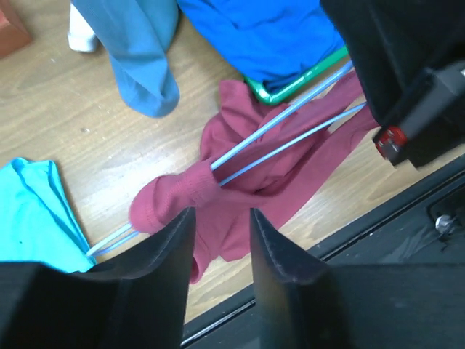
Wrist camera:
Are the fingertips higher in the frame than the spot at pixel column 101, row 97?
no
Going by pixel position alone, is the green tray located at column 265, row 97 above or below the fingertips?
above
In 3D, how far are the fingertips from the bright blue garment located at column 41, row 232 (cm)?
32.3cm
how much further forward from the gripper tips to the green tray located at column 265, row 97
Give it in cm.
21.7cm
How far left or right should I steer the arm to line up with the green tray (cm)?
right: 4.5cm
